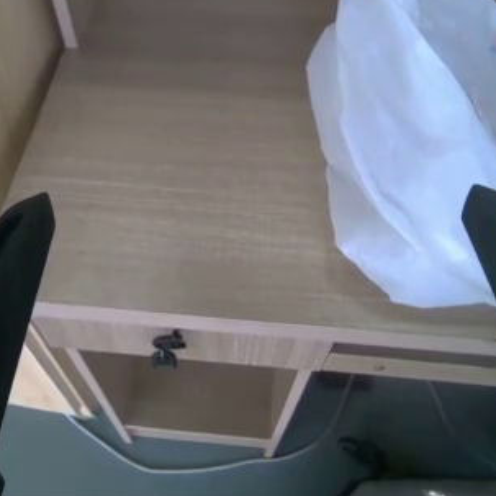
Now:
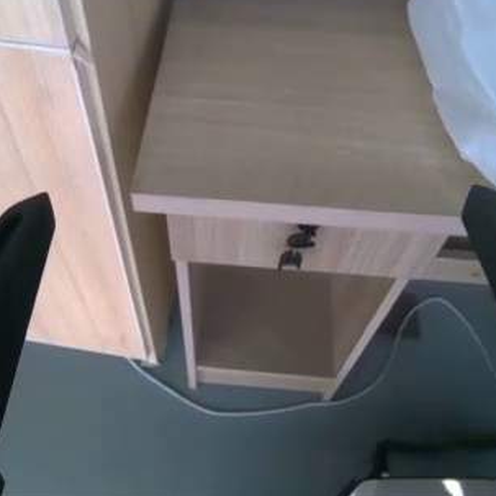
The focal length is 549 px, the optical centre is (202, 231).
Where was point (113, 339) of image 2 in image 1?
[37, 398]
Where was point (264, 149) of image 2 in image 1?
[127, 240]
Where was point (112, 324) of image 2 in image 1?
[30, 386]
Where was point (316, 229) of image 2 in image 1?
[184, 333]
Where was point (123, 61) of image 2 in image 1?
out of view
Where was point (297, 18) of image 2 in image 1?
[192, 79]
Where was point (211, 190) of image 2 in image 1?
[59, 292]
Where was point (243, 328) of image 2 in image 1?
[177, 382]
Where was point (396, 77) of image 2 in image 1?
[291, 150]
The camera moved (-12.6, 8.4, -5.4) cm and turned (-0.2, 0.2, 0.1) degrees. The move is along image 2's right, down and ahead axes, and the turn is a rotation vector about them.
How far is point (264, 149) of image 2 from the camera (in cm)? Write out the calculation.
Same point in image 1: (127, 240)
Lens distortion: small
Corrected for the turn = (127, 240) rotated by (0.2, -0.2, -0.1) degrees = (125, 238)
Disparity in x = 125 − 264 = -139 px
Pixels from centre = 125 − 202 = -77 px
Depth = (focal length × move right − pixels from centre × move ahead) / disparity = (549 × (-12.6) − (-77) × (-5.4)) / (-139) = (-6917.4 − 415.8) / (-139) = -7333.2 / (-139) = 52.8 cm
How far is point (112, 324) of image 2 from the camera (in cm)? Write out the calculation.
Same point in image 1: (30, 386)
Lens distortion: small
Corrected for the turn = (30, 386) rotated by (0.2, -0.2, -0.1) degrees = (28, 384)
Disparity in x = 28 − 112 = -84 px
Pixels from centre = 28 − 202 = -174 px
Depth = (focal length × move right − pixels from centre × move ahead) / disparity = (549 × (-12.6) − (-174) × (-5.4)) / (-84) = (-6917.4 − 939.6) / (-84) = -7857 / (-84) = 93.5 cm
